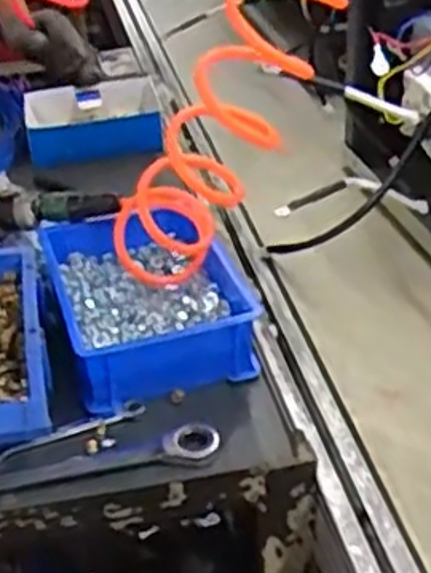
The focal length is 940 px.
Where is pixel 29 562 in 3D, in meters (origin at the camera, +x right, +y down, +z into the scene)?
(-0.216, 0.320, 1.083)

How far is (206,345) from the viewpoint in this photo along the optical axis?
0.73 metres

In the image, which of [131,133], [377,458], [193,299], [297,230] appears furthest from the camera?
[131,133]

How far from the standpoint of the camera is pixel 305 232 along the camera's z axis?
0.87 metres

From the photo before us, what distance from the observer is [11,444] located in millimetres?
685

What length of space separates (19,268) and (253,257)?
24.5 cm

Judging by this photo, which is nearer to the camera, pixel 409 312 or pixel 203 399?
pixel 203 399

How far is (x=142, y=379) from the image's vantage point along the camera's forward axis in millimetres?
733

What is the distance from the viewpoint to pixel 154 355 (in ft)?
2.36

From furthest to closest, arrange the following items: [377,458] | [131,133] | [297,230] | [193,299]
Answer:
[131,133]
[297,230]
[193,299]
[377,458]

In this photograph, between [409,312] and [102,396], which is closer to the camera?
[102,396]

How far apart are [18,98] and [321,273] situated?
47.4 cm

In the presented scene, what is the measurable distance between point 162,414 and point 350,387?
5.99 inches

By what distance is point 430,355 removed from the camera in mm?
804

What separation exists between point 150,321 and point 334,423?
169 mm

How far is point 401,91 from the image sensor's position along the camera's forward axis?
36.51 inches

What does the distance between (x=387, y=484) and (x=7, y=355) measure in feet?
1.00

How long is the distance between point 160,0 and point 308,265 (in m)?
0.90

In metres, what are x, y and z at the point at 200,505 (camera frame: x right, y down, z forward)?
(-0.011, 0.157, 0.679)

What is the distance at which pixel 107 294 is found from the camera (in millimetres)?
828

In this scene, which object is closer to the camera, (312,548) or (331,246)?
(312,548)

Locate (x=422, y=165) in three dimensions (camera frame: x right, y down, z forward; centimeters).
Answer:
(21.6, -12.7, 100.5)

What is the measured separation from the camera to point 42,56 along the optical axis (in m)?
1.26
